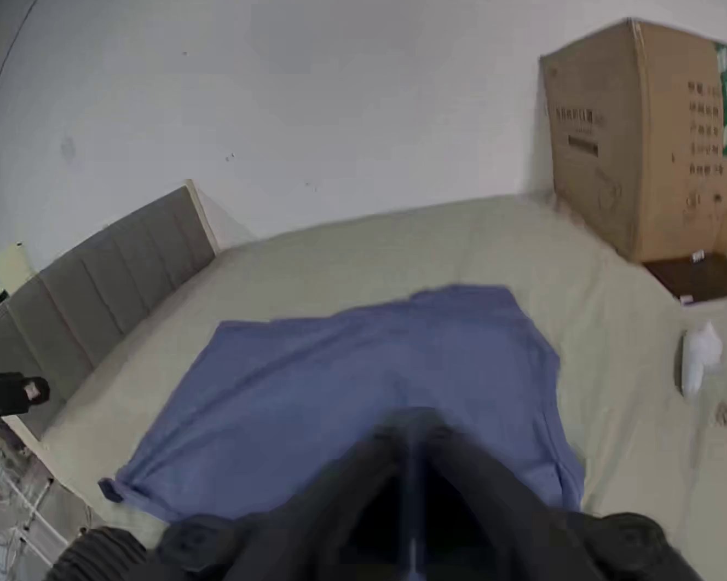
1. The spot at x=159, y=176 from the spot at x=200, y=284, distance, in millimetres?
About 729 mm.
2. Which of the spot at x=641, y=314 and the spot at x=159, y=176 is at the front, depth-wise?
The spot at x=641, y=314.
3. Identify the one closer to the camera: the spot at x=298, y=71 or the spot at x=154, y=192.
The spot at x=298, y=71.
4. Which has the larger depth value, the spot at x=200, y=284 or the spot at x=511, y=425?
The spot at x=200, y=284.
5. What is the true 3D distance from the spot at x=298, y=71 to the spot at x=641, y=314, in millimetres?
About 1250 mm.
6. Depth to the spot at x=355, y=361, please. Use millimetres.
About 494 mm.
